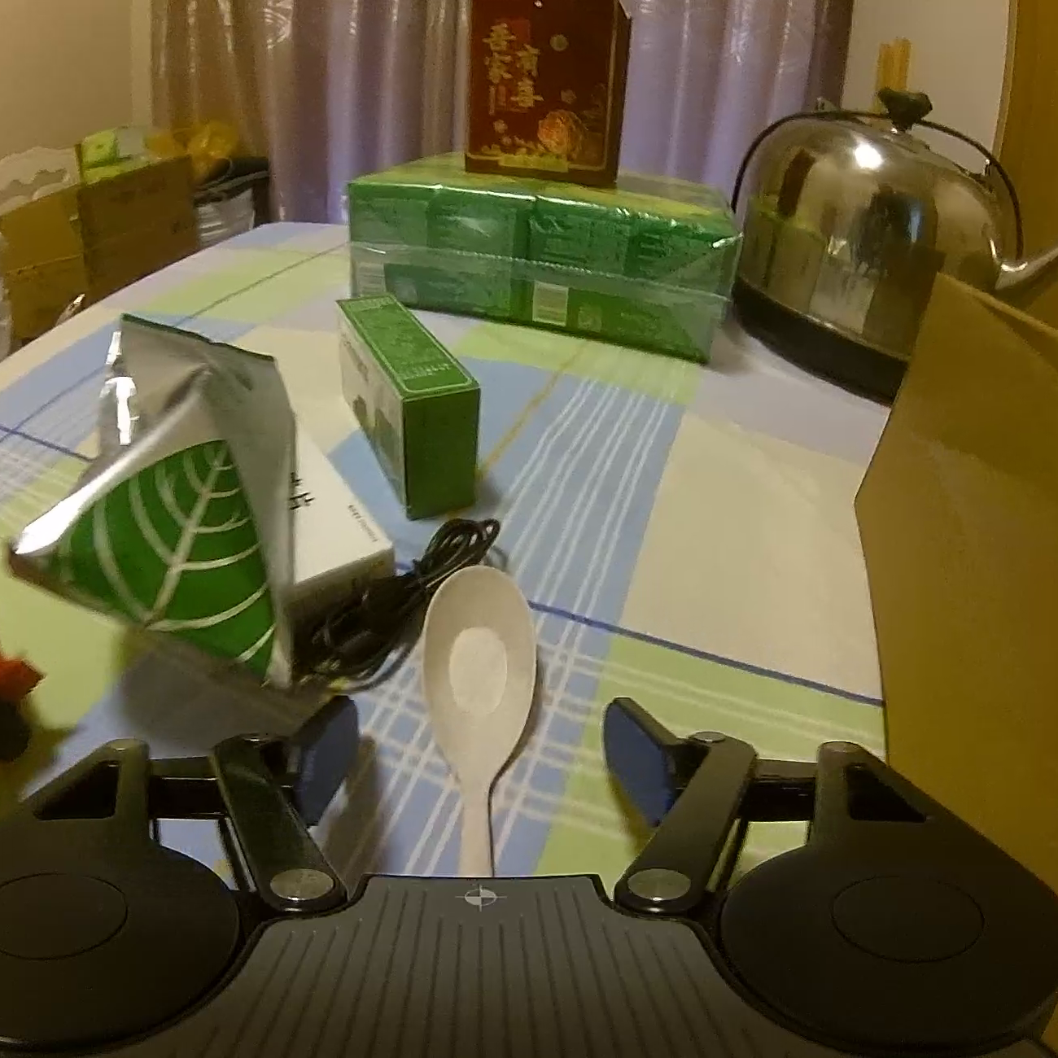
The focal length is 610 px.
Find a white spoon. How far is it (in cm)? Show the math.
Position in the image: (478, 660)
Endpoints: (429, 722), (533, 717)
Size in the image = √((533 − 429)² + (722 − 717)²) = 104 px
Actual size ≈ 3.0 cm
Depth = focal length × actual size ÷ size in the image = 610 × 3.0 ÷ 104 = 17.6 cm
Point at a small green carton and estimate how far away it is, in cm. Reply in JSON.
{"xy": [413, 406], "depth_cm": 20.6}
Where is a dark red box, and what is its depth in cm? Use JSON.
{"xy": [547, 89], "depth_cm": 31.5}
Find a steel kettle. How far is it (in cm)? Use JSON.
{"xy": [864, 237], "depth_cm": 31.8}
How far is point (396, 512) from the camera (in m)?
0.242
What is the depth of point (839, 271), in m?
0.341
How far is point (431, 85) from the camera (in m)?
1.040
